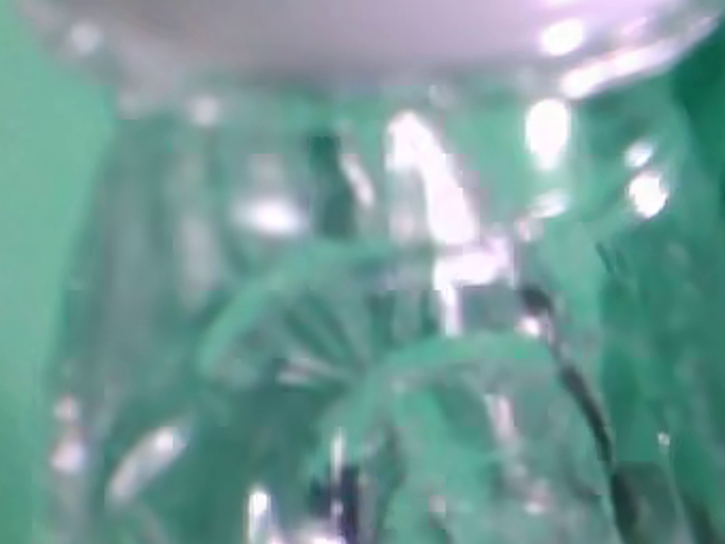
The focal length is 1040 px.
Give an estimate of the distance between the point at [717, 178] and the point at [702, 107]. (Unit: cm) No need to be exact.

approximately 3 cm

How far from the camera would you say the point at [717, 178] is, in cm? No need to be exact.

approximately 39 cm

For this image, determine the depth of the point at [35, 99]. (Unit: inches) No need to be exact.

approximately 7 in

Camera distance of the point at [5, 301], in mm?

approximately 182 mm

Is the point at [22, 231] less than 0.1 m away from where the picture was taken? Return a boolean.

false

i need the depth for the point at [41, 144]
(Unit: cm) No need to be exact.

approximately 19 cm

